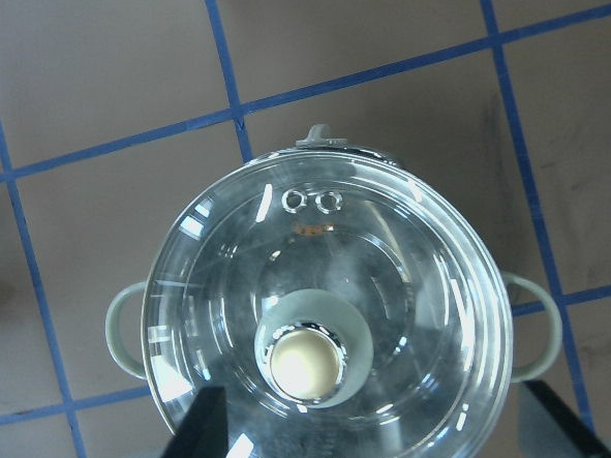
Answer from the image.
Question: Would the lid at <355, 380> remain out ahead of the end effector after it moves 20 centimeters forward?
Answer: No.

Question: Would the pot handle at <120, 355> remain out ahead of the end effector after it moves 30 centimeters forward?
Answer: No.

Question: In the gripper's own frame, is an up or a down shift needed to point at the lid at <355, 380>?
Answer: Down.

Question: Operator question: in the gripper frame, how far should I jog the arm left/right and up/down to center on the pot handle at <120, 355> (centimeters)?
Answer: 16.6 centimeters left, then 5.8 centimeters down.

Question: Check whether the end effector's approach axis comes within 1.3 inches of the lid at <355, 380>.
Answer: No.

